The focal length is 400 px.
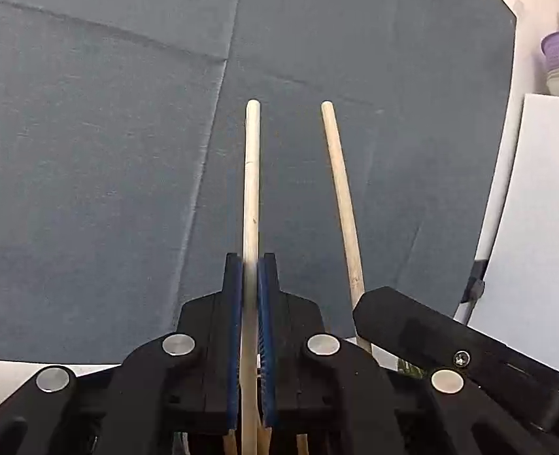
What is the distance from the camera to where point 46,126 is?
0.865 feet

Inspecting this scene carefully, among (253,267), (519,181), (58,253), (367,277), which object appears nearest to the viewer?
(253,267)

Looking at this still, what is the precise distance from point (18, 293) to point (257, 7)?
33.9cm

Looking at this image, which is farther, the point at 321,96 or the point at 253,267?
the point at 321,96

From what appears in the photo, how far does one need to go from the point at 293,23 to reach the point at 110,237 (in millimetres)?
267

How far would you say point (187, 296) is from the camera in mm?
387

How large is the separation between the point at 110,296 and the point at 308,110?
26.6 cm

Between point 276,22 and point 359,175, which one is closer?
point 276,22

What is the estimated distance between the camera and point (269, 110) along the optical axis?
37.4cm

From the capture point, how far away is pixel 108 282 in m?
0.336

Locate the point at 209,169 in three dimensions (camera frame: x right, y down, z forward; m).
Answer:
(-0.063, -0.051, 0.357)

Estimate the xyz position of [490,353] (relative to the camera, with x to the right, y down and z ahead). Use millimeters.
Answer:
(61, 38, 102)

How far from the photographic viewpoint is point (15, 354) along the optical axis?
0.305 m

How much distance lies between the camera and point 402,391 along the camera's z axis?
0.249ft

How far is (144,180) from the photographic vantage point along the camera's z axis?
1.067 ft

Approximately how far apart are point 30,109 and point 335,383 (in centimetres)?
29.0

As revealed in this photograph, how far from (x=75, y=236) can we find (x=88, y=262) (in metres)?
0.028

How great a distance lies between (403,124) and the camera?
49.3 centimetres

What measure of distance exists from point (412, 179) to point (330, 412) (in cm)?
50.4

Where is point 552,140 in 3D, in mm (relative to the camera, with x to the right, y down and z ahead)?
(556, -150, 663)

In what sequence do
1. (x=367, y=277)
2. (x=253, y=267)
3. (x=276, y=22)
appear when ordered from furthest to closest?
(x=367, y=277) → (x=276, y=22) → (x=253, y=267)

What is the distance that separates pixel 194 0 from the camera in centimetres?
29.9

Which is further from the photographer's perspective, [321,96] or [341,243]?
[341,243]
